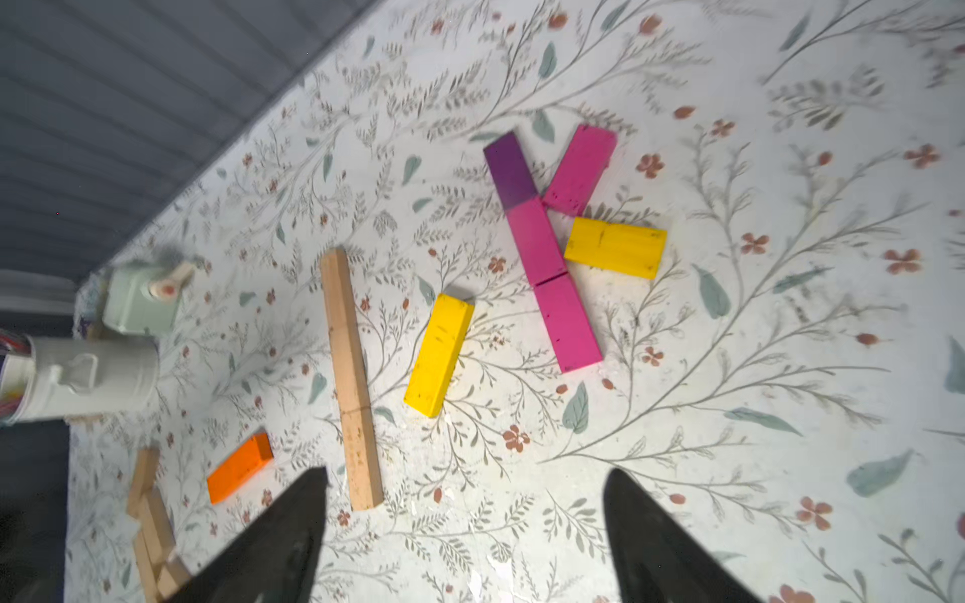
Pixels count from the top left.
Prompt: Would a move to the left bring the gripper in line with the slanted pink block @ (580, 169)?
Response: nope

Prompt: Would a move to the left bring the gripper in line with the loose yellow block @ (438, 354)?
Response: yep

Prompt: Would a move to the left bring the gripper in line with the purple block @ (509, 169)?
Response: nope

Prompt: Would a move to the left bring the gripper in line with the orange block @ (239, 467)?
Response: yep

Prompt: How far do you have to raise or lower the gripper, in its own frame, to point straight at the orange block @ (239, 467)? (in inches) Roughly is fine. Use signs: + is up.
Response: -9

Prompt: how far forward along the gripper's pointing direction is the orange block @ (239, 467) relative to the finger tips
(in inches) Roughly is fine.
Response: 7

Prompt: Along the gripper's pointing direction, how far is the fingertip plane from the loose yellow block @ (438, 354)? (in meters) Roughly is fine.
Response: 0.16

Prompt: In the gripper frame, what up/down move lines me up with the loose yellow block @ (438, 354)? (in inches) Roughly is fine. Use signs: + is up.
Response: -3

